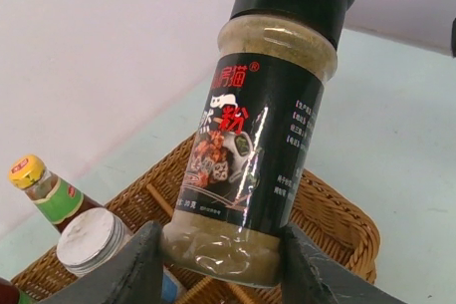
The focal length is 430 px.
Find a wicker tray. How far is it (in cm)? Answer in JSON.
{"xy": [347, 229], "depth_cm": 39.3}
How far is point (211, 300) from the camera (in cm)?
41.6
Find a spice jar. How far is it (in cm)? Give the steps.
Location: (280, 35)
Endpoints: (208, 96), (313, 125)
Apparent size = √((313 - 208)² + (125 - 96)²) = 109 px
Actual size ≈ 3.3 cm
Depth = focal length · actual size / apparent size = 430 · 3.3 / 109 = 13.0 cm
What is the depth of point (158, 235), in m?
0.13
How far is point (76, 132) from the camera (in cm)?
67.7
